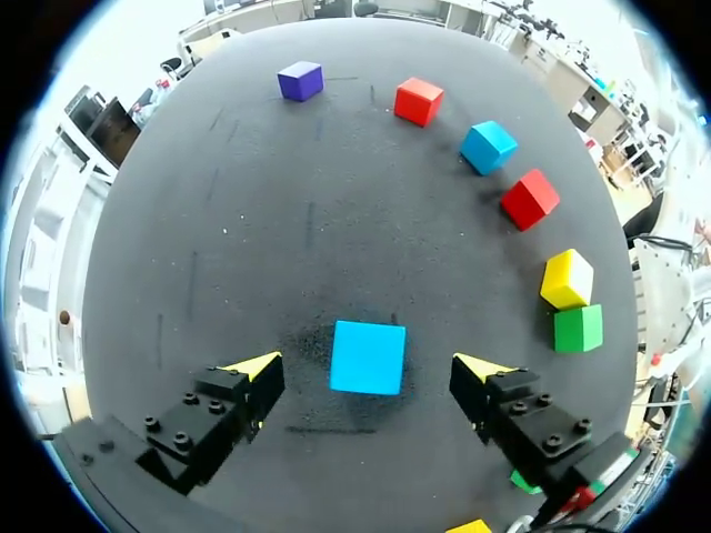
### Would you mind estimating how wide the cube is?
3.1 centimeters

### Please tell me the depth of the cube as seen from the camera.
9.4 centimeters

